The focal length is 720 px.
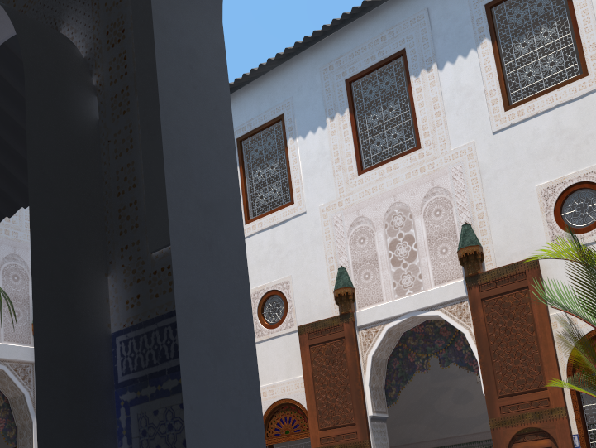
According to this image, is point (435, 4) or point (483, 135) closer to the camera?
point (483, 135)

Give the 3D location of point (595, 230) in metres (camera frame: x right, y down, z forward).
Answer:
(2.13, 0.06, 5.36)

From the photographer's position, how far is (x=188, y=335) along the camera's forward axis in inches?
35.2

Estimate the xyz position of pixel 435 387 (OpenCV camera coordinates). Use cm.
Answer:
(160, 188, 828)

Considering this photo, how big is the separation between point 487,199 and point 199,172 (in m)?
5.20

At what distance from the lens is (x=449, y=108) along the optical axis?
20.9 ft

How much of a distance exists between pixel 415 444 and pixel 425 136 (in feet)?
12.3

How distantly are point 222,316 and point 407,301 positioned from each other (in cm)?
530

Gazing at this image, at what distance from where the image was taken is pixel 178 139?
1.01 metres

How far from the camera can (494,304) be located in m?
5.61

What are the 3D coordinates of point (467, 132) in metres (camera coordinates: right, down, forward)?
(1.38, -0.72, 6.22)

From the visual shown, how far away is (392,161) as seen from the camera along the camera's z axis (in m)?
6.61

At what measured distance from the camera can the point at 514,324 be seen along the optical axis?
5.48m

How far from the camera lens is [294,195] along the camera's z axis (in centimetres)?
721

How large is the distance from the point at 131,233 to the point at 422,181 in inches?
209

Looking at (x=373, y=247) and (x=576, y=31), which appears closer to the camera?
(x=576, y=31)

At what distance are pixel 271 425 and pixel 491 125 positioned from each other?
3.28m

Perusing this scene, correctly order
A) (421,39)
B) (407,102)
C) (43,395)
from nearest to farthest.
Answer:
(43,395), (421,39), (407,102)

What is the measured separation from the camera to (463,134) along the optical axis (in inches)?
246

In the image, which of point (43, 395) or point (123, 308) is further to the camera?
point (123, 308)

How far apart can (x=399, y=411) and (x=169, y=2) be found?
26.0 feet

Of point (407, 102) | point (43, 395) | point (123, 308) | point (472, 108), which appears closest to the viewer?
point (43, 395)

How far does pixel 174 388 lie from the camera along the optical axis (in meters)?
1.07
